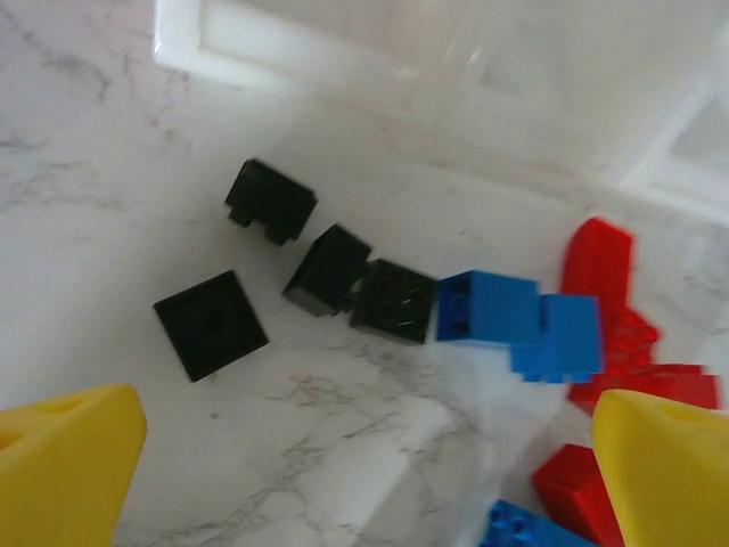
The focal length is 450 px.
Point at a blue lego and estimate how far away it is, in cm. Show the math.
Pixel: (484, 308)
Endpoints: (487, 343), (491, 274)
Size in pixels = √((491 − 487)² + (343 − 274)²) = 69 px
True size ≈ 3.2 cm
Distance = focal length × true size ÷ size in pixels = 450 × 3.2 ÷ 69 = 20.9 cm
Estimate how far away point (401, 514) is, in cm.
20.2
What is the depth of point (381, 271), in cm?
19.8
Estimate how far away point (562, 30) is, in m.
0.298
